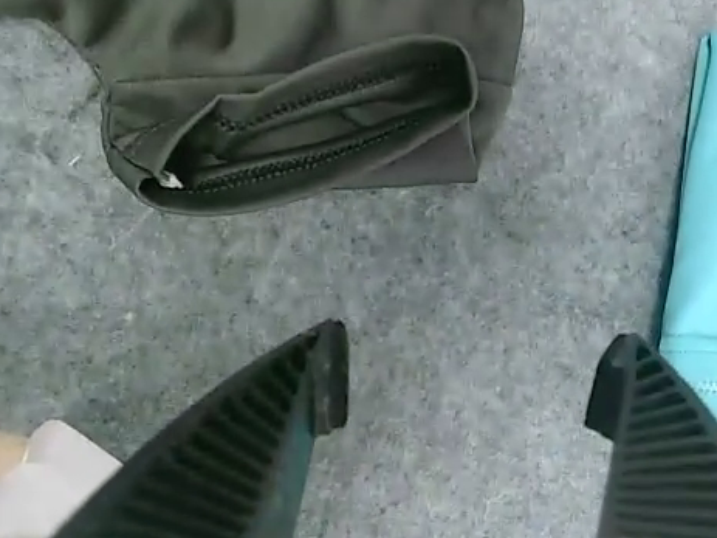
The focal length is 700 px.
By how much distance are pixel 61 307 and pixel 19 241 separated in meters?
0.023

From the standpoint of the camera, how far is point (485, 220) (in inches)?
10.31

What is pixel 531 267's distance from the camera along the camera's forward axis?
0.888 ft

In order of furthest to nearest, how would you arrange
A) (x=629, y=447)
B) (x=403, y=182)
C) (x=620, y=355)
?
(x=403, y=182)
(x=620, y=355)
(x=629, y=447)

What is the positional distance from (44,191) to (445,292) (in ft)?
0.448

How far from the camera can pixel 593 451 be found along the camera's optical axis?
28.9 cm

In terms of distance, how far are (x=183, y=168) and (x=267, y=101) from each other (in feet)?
0.108

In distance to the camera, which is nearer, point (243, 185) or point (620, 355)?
point (620, 355)

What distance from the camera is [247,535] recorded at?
87mm

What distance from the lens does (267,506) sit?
0.302 ft

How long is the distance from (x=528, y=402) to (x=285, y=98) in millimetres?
151

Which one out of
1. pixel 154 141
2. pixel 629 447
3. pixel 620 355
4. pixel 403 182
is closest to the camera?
pixel 629 447

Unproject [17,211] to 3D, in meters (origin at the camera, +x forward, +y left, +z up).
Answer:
(0.210, 0.099, 0.017)

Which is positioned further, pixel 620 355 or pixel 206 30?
pixel 206 30

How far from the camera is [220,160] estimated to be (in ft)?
0.715

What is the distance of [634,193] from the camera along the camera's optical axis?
28.5cm

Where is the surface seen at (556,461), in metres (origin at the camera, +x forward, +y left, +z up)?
(0.284, -0.080, -0.078)

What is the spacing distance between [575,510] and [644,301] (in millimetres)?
91

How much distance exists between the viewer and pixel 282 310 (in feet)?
0.782

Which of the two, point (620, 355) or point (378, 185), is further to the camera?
point (378, 185)

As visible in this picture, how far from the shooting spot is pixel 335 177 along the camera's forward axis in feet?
0.727

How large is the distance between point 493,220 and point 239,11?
4.61 inches

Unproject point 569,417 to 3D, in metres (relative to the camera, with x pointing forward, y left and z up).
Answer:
(0.284, -0.086, -0.061)
